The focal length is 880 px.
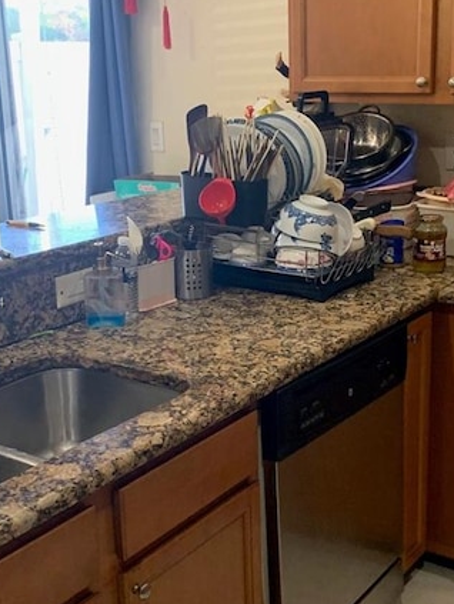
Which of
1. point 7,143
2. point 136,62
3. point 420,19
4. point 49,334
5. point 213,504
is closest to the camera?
point 213,504

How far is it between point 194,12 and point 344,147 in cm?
101

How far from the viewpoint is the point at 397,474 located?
91.5 inches

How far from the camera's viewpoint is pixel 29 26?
13.7ft

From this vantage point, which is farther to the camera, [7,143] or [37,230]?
[7,143]

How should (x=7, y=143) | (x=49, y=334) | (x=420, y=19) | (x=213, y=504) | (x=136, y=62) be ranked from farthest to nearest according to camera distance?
(x=7, y=143)
(x=136, y=62)
(x=420, y=19)
(x=49, y=334)
(x=213, y=504)

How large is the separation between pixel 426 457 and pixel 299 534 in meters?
0.69

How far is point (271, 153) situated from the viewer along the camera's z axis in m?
2.34

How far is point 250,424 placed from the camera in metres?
1.75

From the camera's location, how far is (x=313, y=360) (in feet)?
6.11

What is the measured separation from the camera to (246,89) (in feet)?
10.9

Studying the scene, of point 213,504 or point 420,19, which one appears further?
point 420,19

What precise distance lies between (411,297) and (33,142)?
8.64 ft

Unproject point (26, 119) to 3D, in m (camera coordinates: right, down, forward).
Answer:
(-0.97, -0.89, 4.33)

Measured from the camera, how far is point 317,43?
8.85ft

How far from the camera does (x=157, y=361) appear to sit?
1.86m

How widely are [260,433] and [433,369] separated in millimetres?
808

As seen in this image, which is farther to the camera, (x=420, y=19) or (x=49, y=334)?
(x=420, y=19)

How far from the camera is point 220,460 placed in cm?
168

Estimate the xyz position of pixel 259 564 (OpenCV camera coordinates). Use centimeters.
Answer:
(7, 55, 185)

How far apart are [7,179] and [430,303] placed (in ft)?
8.85

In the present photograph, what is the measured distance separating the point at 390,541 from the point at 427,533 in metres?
0.29

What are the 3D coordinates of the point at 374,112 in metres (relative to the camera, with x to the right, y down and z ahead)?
(0.49, -0.62, 2.86)
